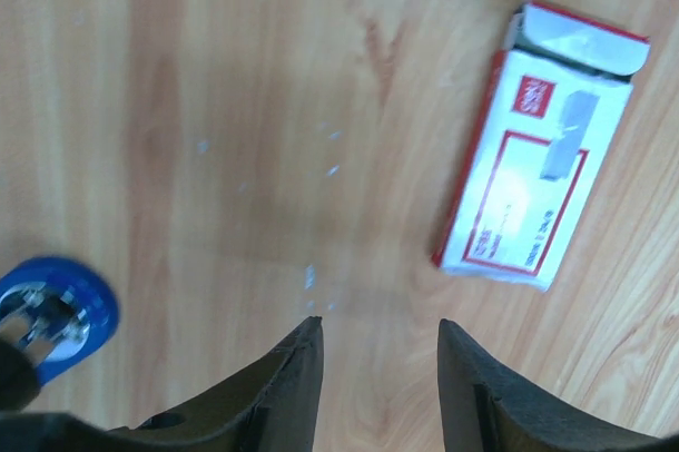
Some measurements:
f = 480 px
am i left of the blue stapler at 37,317
Yes or no?

no

What's the z-distance of the blue stapler at 37,317 from the camera?

~151 mm

